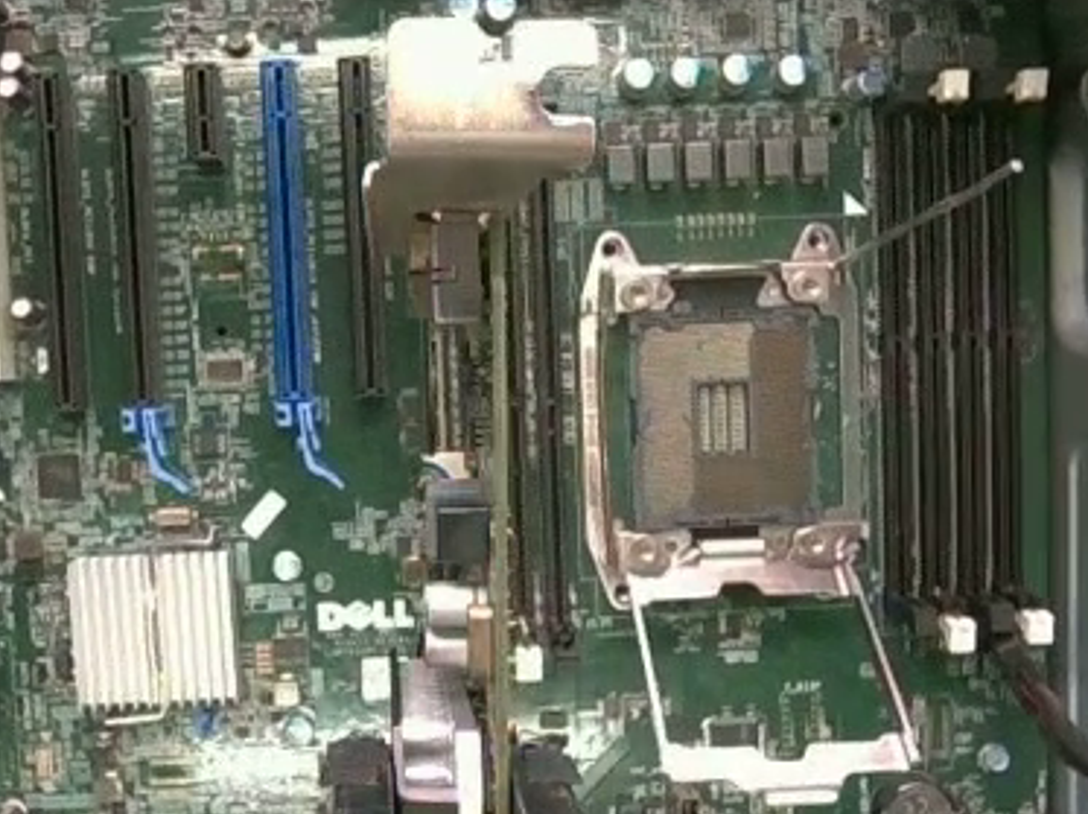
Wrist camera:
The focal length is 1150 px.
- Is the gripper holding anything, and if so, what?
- Apparently a card with a metal bracket
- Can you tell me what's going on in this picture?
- It looks down on a green Dell computer motherboard with an empty, open processor socket, expansion and memory slots, a finned heatsink, and a card with a metal bracket seen edge-on in front.
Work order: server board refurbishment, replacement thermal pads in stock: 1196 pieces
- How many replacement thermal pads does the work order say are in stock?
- The work order lists 1196 pieces in stock.
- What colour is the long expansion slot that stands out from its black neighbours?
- Blue
- Give me the width of the heatsink at (153, 628), please. (Unit: centimeters) Return JSON.
- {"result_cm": 4.5}
- How far is the CPU socket at (724, 412) from where the picture was taken in centimeters? Return JSON.
- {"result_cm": 31.6}
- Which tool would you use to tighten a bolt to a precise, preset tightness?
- A torque wrench
